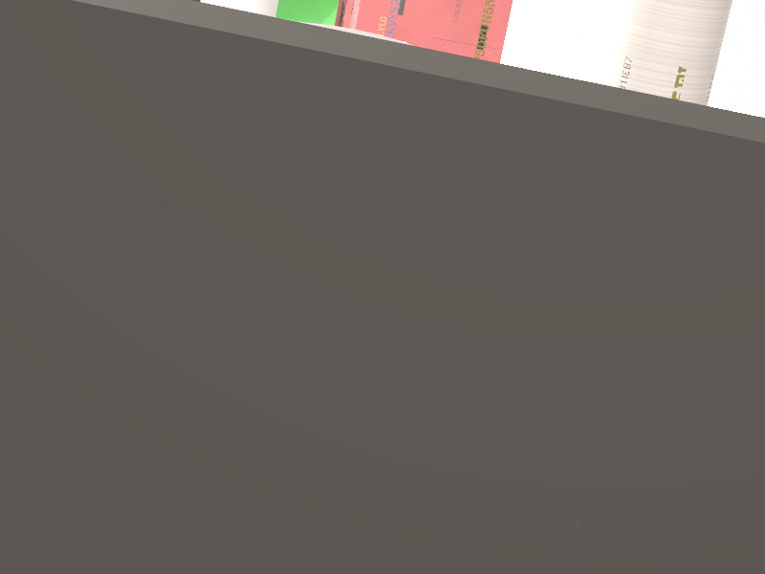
| dist the surface at (633, 4) to the surface at (323, 21) (millimetres) | 228 |
| the surface at (633, 4) distance from lens (millimetres) | 970 |
| the surface at (2, 292) depth (from camera) (millimetres) | 347 |
| range offset the surface at (323, 21) behind the surface at (386, 504) (millimetres) | 787 |
| depth reading for the surface at (735, 16) (millimetres) | 1604 |
